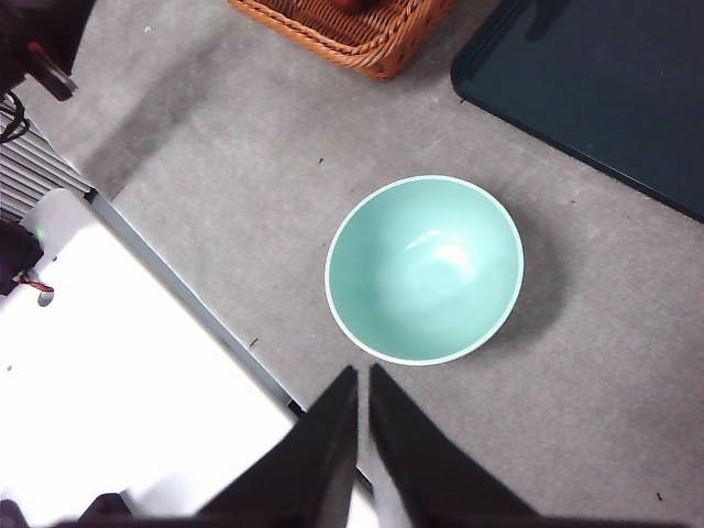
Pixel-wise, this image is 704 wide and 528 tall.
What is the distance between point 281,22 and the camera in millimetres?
395

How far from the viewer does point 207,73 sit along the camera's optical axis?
49.7cm

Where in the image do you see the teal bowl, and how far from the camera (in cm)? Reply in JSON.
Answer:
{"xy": [426, 270], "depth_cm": 35.4}

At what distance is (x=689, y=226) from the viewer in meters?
0.306

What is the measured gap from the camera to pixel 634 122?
0.335 metres

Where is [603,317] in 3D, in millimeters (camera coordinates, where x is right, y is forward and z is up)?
(148, 305, -34)

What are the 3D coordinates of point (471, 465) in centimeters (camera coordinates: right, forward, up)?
(1.7, 7.8, -3.2)

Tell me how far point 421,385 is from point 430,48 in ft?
0.902

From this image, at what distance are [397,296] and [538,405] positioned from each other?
11.4 centimetres

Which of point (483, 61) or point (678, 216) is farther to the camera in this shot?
point (483, 61)

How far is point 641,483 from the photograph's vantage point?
271 millimetres

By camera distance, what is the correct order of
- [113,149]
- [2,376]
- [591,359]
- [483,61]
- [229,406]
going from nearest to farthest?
[591,359] < [229,406] < [483,61] < [2,376] < [113,149]

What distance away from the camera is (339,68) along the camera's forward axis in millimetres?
441

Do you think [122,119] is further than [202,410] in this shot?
Yes

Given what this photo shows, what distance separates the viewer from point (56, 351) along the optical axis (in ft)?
1.432

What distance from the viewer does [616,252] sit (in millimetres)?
315

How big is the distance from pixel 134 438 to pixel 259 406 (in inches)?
4.19

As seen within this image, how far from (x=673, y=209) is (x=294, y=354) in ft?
0.884
